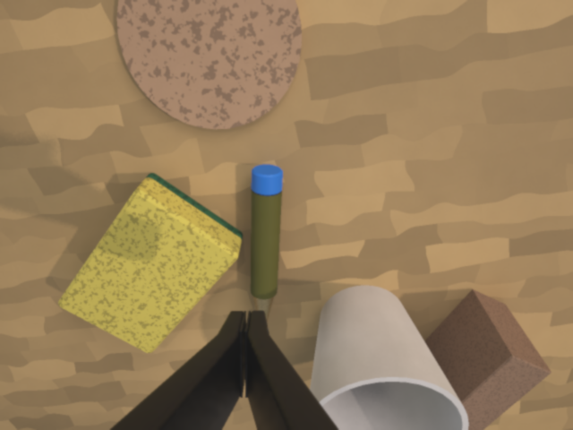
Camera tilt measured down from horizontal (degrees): 62 deg
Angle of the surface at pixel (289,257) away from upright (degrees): 90 deg
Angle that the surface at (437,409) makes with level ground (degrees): 81 deg
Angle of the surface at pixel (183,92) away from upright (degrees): 90 deg
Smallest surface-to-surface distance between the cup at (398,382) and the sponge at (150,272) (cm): 7 centimeters
